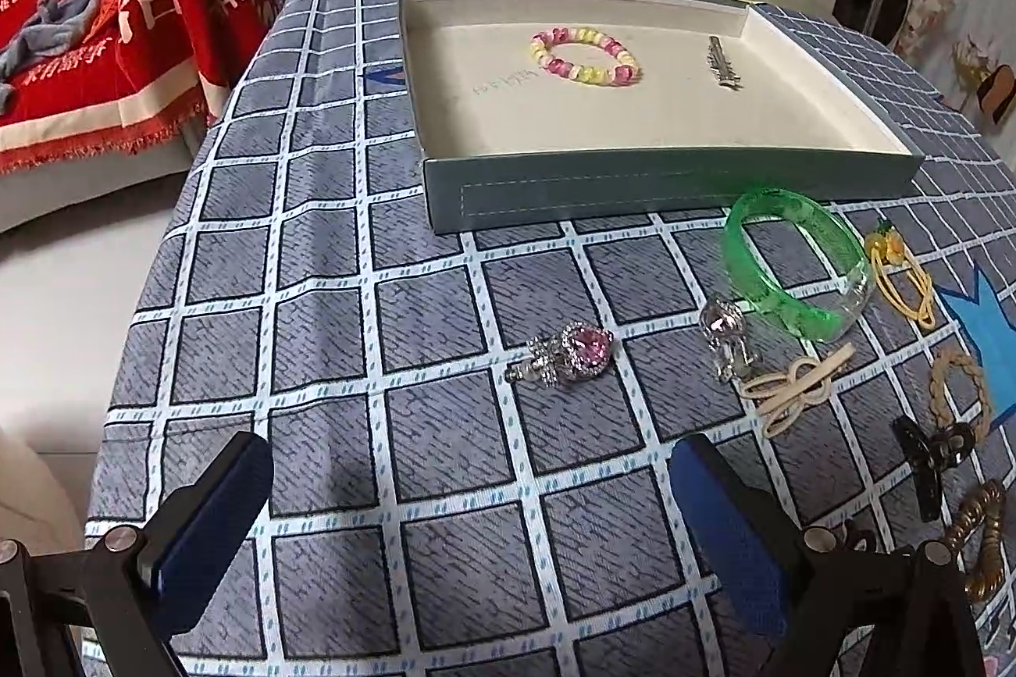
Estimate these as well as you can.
With two side-by-side cameras at this spot, which would have the bigger pixel offset between views: the pink gem brooch or the silver clip?
The pink gem brooch.

Suppose a coordinate system puts the pink gem brooch at a higher x than the silver clip. Toward which image side, right or left, does x increase?
Left.

If the robot finishes with the silver clip and moves on to the pink gem brooch, is its sideways motion in the image to the left or right?
Left.

If the arm drove the camera straight at either of the pink gem brooch or the silver clip at the same speed, which would leave less time to stop before impact?
The pink gem brooch.

